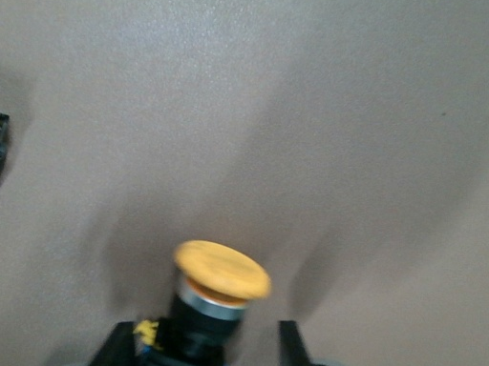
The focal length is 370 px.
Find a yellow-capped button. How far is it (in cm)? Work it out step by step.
Pixel: (217, 267)
Endpoints: (176, 249), (269, 290)
Apparent size = √((269 - 176)² + (290 - 249)²) = 102 px
Actual size ≈ 3.9 cm
Depth = focal length × actual size / apparent size = 370 × 3.9 / 102 = 14.1 cm
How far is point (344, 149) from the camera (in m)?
0.16
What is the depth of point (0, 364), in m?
0.16
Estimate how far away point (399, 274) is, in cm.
17.3
